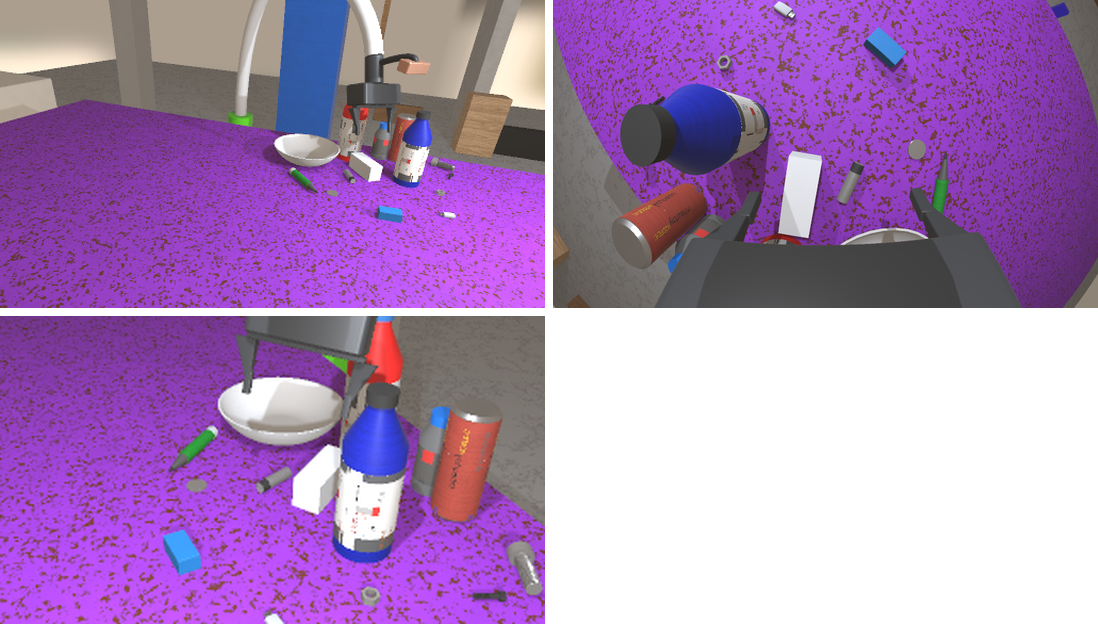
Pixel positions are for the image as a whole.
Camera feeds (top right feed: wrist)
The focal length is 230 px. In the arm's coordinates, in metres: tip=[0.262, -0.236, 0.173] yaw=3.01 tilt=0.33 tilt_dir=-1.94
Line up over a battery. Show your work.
Battery: pixel (850, 182)
Spot straight below the gripper: (826, 162)
Offset right in the image ≈ 0.026 m
Offset up in the image ≈ -0.022 m
Image right, in the arm's axes = (cos(yaw), sin(yaw)) = (cos(3.01), sin(3.01)) = (-0.991, 0.131)
Image up, in the arm's axes = (-sin(yaw), cos(yaw)) = (-0.131, -0.991)
Move = offset right * image right + offset up * image up = 0.026 * (-0.991, 0.131) + (-0.022) * (-0.131, -0.991) = (-0.023, 0.025) m
Goal = tip + move = (0.262, -0.236) + (-0.023, 0.025) = (0.239, -0.211) m
Distance to move = sqrt((-0.023)^2 + 0.025^2) = 0.034 m
Already lined up (within 0.02 m)? 0.034 >= 0.02, so no
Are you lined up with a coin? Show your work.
Coin: pixel (917, 149)
Spot straight below the gripper: (826, 162)
Offset right in the image ≈ 0.114 m
Offset up in the image ≈ 0.013 m
Image right, in the arm's axes = (cos(yaw), sin(yaw)) = (cos(3.01), sin(3.01)) = (-0.991, 0.131)
Image up, in the arm's axes = (-sin(yaw), cos(yaw)) = (-0.131, -0.991)
Move = offset right * image right + offset up * image up = 0.114 * (-0.991, 0.131) + 0.013 * (-0.131, -0.991) = (-0.115, 0.002) m
Goal = tip + move = (0.262, -0.236) + (-0.115, 0.002) = (0.147, -0.234) m
Distance to move = sqrt((-0.115)^2 + 0.002^2) = 0.115 m
Lined up (within 0.02 m)? 0.115 >= 0.02, so no
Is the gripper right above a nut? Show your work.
Nut: pixel (721, 61)
Spot straight below the gripper: (826, 162)
Offset right in the image ≈ -0.125 m
Offset up in the image ≈ 0.130 m
Image right, in the arm's axes = (cos(yaw), sin(yaw)) = (cos(3.01), sin(3.01)) = (-0.991, 0.131)
Image up, in the arm's axes = (-sin(yaw), cos(yaw)) = (-0.131, -0.991)
Move = offset right * image right + offset up * image up = -0.125 * (-0.991, 0.131) + 0.130 * (-0.131, -0.991) = (0.107, -0.145) m
Goal = tip + move = (0.262, -0.236) + (0.107, -0.145) = (0.369, -0.381) m
Distance to move = sqrt(0.107^2 + (-0.145)^2) = 0.180 m
Lined up (within 0.02 m)? 0.180 >= 0.02, so no
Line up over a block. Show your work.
Block: pixel (800, 194)
Spot straight below the gripper: (826, 162)
Offset right in the image ≈ -0.030 m
Offset up in the image ≈ -0.025 m
Image right, in the arm's axes = (cos(yaw), sin(yaw)) = (cos(3.01), sin(3.01)) = (-0.991, 0.131)
Image up, in the arm's axes = (-sin(yaw), cos(yaw)) = (-0.131, -0.991)
Move = offset right * image right + offset up * image up = -0.030 * (-0.991, 0.131) + (-0.025) * (-0.131, -0.991) = (0.033, 0.021) m
Goal = tip + move = (0.262, -0.236) + (0.033, 0.021) = (0.295, -0.215) m
Distance to move = sqrt(0.033^2 + 0.021^2) = 0.039 m
Already lined up (within 0.02 m)? 0.039 >= 0.02, so no
